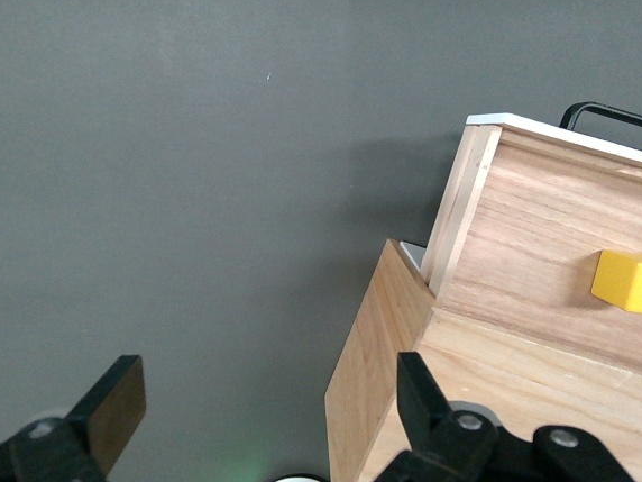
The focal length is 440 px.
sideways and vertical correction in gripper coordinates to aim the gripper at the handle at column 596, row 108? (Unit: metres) 0.282 metres right, 0.141 metres up.
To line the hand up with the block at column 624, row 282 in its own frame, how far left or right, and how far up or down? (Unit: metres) 0.328 metres right, 0.024 metres down.
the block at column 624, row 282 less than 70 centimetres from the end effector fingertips Yep.
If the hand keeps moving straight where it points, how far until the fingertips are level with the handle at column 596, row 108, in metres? 0.245 metres.
